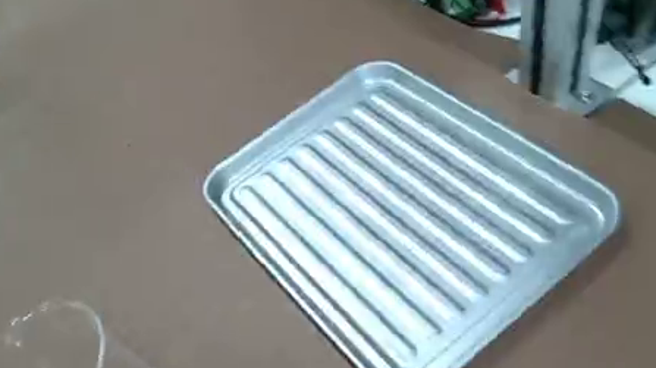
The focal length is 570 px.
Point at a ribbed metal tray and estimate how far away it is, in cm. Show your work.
Position in the image: (413, 223)
Endpoints: (300, 304), (497, 124)
Span in pixels = sqrt((497 - 300)^2 + (304 - 124)^2) = 267 px
Real span ≈ 20.0 cm
Depth = focal length * real span / span in pixels = 570 * 20.0 / 267 = 42.7 cm
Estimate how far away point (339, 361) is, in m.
0.360
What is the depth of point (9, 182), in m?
0.546
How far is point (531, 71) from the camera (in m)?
0.425
